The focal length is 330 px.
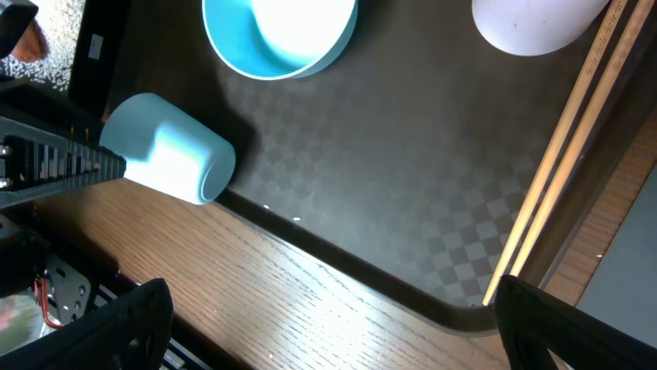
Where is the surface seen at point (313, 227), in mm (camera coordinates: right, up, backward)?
(-10, -37, -282)

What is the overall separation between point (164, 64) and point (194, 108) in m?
0.06

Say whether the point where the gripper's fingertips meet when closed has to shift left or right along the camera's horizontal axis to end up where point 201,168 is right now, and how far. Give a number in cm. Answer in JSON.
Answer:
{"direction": "left", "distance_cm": 9.3}

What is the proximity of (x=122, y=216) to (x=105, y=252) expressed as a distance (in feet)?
0.17

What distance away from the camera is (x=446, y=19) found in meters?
0.24

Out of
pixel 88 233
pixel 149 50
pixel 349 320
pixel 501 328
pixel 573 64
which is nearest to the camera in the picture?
pixel 501 328

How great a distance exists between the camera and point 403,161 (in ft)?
0.83

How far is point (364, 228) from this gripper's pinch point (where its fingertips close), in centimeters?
17.6

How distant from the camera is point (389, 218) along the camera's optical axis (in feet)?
0.86

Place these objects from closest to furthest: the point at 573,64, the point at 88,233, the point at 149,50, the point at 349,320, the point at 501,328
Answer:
the point at 501,328, the point at 573,64, the point at 349,320, the point at 149,50, the point at 88,233

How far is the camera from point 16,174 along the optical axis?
0.20 metres

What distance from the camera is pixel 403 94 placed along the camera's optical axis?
0.25 m

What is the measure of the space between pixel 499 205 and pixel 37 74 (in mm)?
493

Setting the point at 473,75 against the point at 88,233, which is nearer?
the point at 473,75

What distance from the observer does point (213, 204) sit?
0.31 m

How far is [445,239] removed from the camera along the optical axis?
0.816 ft

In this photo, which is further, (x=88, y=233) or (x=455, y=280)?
(x=88, y=233)

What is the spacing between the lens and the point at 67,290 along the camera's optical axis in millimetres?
349

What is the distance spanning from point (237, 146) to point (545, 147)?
24.0 cm

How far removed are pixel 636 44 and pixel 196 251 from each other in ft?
1.22

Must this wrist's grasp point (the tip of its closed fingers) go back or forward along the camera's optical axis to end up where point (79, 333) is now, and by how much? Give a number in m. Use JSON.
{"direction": "back", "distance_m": 0.032}

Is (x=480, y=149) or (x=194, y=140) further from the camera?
(x=194, y=140)

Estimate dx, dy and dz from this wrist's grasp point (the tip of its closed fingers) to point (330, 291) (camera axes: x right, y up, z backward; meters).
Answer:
(0.004, -0.058, -0.191)

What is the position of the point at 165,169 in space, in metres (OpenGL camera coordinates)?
(-0.120, 0.011, -0.250)

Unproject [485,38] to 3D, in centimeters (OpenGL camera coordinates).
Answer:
(11.1, 10.1, -23.0)

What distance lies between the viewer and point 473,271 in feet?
0.80

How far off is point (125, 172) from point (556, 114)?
31.4 centimetres
